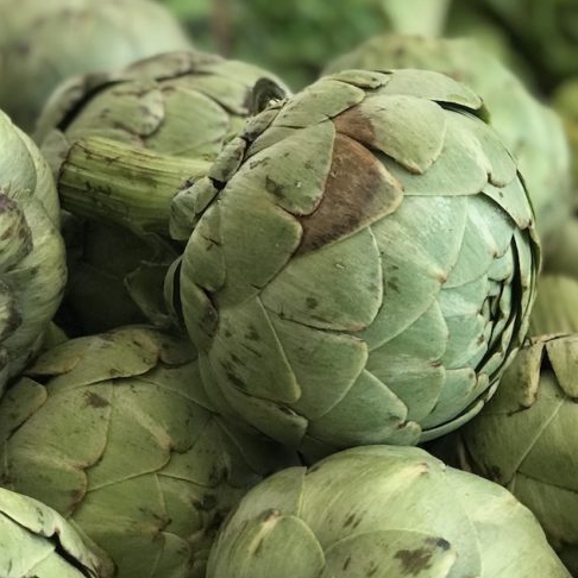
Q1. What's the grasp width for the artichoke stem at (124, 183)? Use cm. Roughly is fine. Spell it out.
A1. Two centimetres

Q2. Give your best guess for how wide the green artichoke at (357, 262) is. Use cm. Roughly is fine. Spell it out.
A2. Ten centimetres

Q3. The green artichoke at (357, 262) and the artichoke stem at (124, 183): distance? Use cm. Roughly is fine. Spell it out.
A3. Eight centimetres

